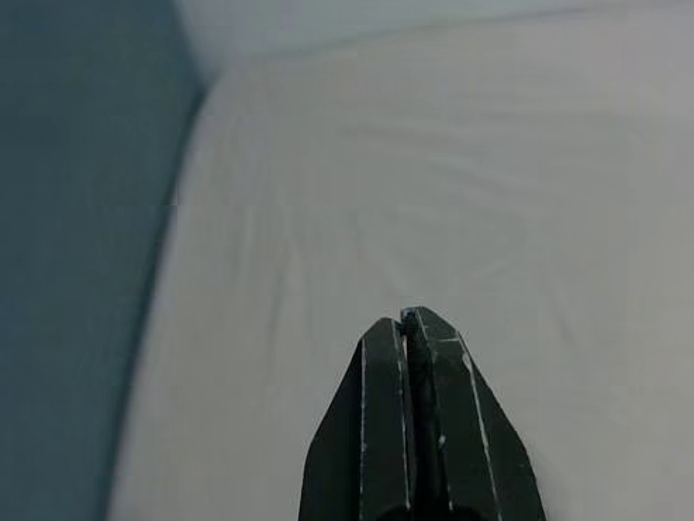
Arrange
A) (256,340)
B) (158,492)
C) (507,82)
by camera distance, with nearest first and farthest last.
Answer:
(158,492), (256,340), (507,82)

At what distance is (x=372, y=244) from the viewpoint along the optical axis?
1.904 feet

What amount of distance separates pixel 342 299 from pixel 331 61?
0.455 m

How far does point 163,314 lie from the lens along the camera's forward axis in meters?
0.556

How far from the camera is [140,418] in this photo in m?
0.479

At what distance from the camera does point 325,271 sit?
56.4cm

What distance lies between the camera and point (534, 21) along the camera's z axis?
2.799 feet

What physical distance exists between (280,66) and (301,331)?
19.43 inches

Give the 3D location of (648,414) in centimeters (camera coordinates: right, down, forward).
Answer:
(21.6, 11.0, 40.7)

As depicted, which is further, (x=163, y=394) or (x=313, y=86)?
(x=313, y=86)

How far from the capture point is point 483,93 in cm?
77.3

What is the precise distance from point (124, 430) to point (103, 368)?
5.3cm

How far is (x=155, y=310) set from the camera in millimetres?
561

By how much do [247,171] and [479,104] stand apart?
31.3 centimetres

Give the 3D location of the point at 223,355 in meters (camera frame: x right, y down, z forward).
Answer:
(-0.108, 0.084, 0.512)

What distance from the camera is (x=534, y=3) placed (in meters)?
0.872

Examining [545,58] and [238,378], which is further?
[545,58]

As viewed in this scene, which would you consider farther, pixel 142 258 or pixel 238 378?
pixel 142 258

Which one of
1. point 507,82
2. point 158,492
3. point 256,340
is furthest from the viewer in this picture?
point 507,82

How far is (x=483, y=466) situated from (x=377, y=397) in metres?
0.017

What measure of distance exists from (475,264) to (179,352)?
27.9 centimetres

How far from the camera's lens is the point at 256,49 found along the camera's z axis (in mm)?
892

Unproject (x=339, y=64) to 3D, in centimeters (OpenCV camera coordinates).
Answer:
(-0.9, -28.3, 84.7)
